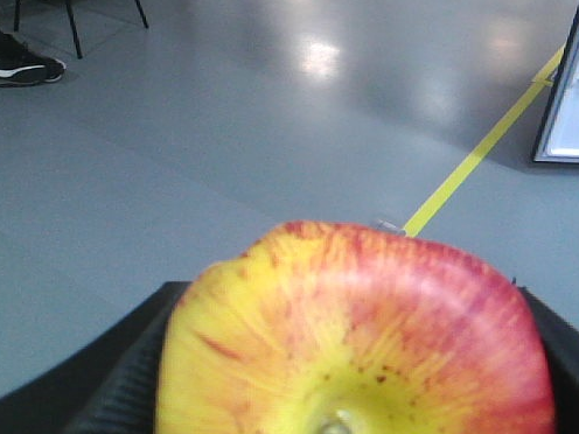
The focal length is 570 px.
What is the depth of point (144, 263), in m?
1.66
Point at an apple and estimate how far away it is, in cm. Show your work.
Position in the image: (344, 351)
Edges: (164, 351), (542, 351)
Size in pixels = 542 - 164 = 378 px
Real size ≈ 5.9 cm
Depth = focal length × real size / size in pixels = 570 × 5.9 / 378 = 8.9 cm
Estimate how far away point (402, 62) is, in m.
2.90
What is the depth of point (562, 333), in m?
0.10
